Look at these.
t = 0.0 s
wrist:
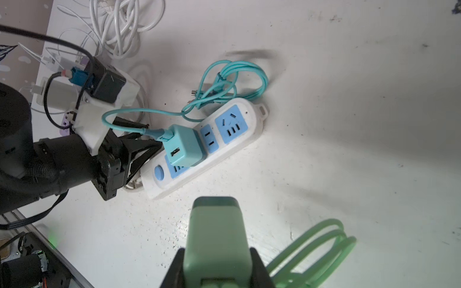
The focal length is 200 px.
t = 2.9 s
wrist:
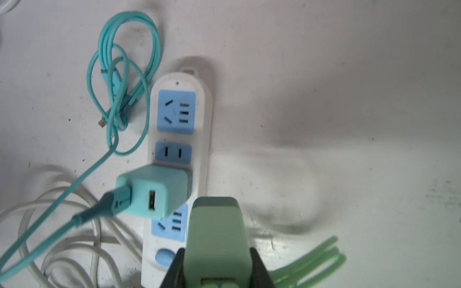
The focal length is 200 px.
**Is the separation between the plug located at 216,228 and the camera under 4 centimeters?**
No.

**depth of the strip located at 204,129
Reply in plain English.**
The scene depth at the strip located at 204,129 is 16.8 centimeters.

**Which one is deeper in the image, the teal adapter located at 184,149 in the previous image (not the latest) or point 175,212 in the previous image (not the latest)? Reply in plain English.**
Looking at point 175,212 in the previous image (not the latest) and the teal adapter located at 184,149 in the previous image (not the latest), the one further back is point 175,212 in the previous image (not the latest).

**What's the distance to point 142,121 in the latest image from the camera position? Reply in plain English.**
From the lens, point 142,121 in the latest image is about 20.2 centimeters away.

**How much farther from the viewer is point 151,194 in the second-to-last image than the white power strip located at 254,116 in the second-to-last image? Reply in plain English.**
The difference in camera distance, point 151,194 in the second-to-last image minus the white power strip located at 254,116 in the second-to-last image, is 5.5 centimeters.

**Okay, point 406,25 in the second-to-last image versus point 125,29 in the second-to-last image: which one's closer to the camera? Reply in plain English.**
Between point 406,25 in the second-to-last image and point 125,29 in the second-to-last image, the one more in the foreground is point 406,25 in the second-to-last image.

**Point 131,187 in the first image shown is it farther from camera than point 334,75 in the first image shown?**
Yes.

